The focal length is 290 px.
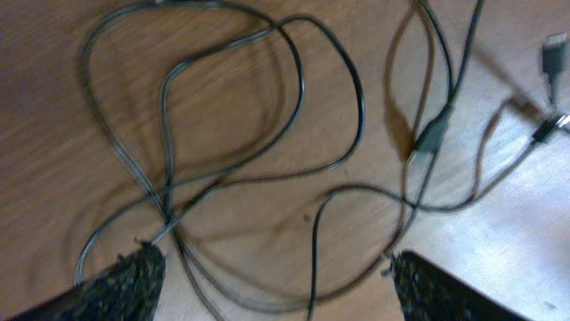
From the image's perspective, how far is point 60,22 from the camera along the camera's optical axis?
16.4cm

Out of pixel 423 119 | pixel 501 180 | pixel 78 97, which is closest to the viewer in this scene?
pixel 78 97

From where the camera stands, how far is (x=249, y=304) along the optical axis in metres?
0.218

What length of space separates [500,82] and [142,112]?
25.0cm

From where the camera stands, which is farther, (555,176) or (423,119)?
(555,176)

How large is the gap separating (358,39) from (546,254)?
0.249 m

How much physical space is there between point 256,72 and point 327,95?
0.049 metres

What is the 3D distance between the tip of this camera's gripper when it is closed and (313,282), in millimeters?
142

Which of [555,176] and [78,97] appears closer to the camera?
[78,97]

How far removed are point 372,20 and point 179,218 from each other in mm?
183

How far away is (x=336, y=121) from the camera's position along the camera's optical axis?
199mm

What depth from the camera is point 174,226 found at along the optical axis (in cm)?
19.7

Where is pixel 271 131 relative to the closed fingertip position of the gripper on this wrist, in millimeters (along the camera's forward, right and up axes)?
(98, -9, 53)

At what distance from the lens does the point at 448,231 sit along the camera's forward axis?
0.755 ft

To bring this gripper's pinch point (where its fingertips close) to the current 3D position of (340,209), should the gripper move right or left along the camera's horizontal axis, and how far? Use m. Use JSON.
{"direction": "right", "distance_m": 0.041}

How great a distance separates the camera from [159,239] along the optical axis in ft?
0.649

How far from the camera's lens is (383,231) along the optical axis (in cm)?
22.2

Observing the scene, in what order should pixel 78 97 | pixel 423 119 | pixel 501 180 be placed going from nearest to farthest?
pixel 78 97 → pixel 423 119 → pixel 501 180

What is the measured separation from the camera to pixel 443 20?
0.641ft

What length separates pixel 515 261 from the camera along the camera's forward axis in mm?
247

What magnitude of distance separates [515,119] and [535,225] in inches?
3.77

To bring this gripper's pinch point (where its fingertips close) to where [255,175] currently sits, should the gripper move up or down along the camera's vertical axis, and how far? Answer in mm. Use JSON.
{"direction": "up", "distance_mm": 24}

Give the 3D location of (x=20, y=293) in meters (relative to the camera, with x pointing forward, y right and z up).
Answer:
(0.192, -0.177, -0.089)

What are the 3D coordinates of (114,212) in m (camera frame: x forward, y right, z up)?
(0.190, -0.113, -0.034)

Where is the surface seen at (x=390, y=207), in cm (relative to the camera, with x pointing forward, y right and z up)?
(21.8, 7.9, -3.5)

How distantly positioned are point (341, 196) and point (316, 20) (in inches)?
4.72

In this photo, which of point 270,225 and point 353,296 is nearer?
point 270,225
